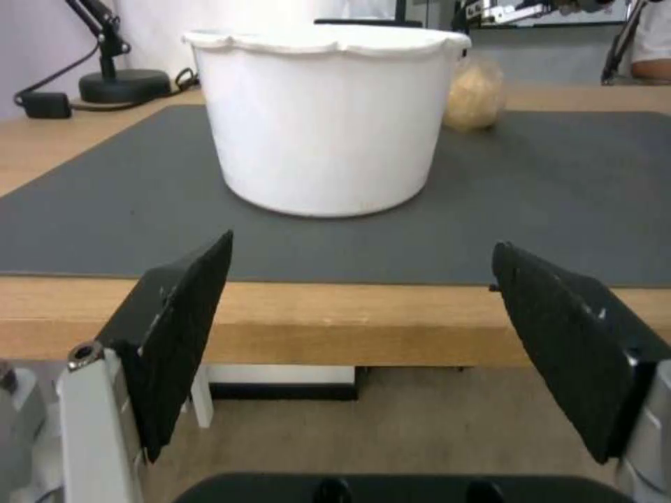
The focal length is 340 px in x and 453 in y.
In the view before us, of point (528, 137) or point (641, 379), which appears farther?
point (528, 137)

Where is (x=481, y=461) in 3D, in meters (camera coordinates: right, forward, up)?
(0.421, 0.969, -0.450)

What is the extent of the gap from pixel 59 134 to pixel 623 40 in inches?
96.42

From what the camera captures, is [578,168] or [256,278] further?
[578,168]

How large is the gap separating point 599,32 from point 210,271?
3605 mm

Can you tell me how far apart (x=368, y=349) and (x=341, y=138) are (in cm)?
10.9

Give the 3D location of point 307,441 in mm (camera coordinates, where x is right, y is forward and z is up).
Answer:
(-83, 1011, -423)

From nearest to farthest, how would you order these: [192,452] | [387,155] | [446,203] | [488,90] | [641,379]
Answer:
[641,379]
[387,155]
[446,203]
[488,90]
[192,452]

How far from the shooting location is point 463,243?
0.815 feet

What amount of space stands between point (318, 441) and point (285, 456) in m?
0.101

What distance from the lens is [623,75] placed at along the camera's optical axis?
1797 millimetres

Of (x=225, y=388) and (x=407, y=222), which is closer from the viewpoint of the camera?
(x=407, y=222)

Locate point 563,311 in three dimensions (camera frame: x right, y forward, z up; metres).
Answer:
(0.063, 0.092, -0.012)

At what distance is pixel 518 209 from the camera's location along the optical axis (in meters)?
0.291

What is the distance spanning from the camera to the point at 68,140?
16.30 inches

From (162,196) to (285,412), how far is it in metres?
0.891

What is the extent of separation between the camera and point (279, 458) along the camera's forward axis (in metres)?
0.972

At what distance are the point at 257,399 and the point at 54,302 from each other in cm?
98.9

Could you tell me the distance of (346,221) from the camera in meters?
0.269

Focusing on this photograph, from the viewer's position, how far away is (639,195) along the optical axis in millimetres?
314

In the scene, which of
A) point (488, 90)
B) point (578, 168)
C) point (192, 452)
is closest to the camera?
point (578, 168)

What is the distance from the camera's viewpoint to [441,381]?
1.179 m

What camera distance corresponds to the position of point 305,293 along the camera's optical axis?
207mm
